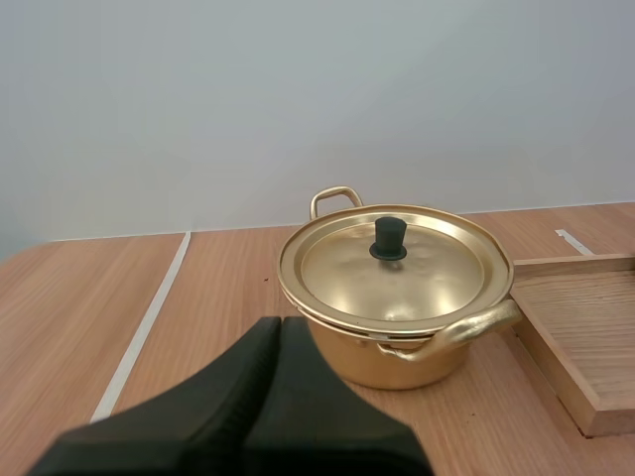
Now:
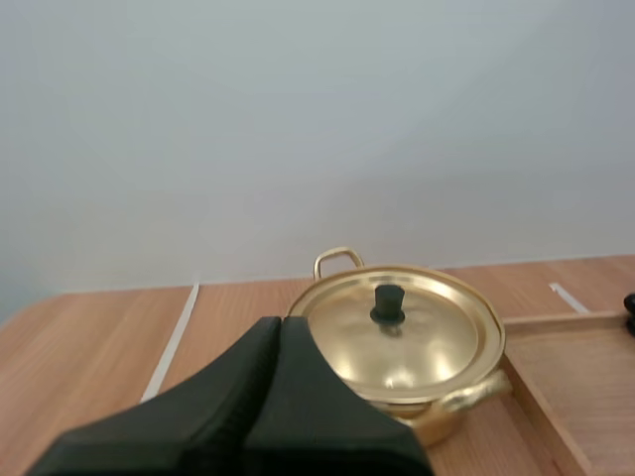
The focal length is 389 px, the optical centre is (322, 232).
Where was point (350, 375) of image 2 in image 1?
[348, 309]
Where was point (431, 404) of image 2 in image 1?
[434, 334]
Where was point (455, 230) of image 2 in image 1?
[459, 174]
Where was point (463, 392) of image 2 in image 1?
[470, 320]
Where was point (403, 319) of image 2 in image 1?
[404, 255]
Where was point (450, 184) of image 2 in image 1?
[456, 124]
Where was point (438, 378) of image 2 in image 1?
[441, 311]
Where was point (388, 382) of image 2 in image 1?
[388, 315]
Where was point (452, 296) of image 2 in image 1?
[457, 233]
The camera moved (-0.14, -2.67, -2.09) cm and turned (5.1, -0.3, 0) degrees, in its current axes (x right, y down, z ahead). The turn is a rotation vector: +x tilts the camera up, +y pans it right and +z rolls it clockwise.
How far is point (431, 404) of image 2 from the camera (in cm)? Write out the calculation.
In image 1: (434, 334)
Lens distortion: small
Corrected for the turn = (434, 334) rotated by (-5.1, 0.3, 0) degrees = (439, 372)
Shift in y = 372 − 404 = -32 px
Pixels from centre = 372 − 232 = 140 px
Depth = (focal length × move down − pixels from centre × move ahead) ÷ shift = (389 × (-2.67) − 140 × (-2.09)) ÷ (-32) = (-1038.63 − (-292.6)) ÷ (-32) = -746.03 ÷ (-32) = 23.3 cm
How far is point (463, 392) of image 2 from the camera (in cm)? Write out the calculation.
In image 1: (470, 320)
Lens distortion: small
Corrected for the turn = (470, 320) rotated by (-5.1, 0.3, 0) degrees = (476, 357)
Shift in y = 357 − 392 = -35 px
Pixels from centre = 357 − 232 = 125 px
Depth = (focal length × move down − pixels from centre × move ahead) ÷ shift = (389 × (-2.67) − 125 × (-2.09)) ÷ (-35) = (-1038.63 − (-261.25)) ÷ (-35) = -777.38 ÷ (-35) = 22.2 cm
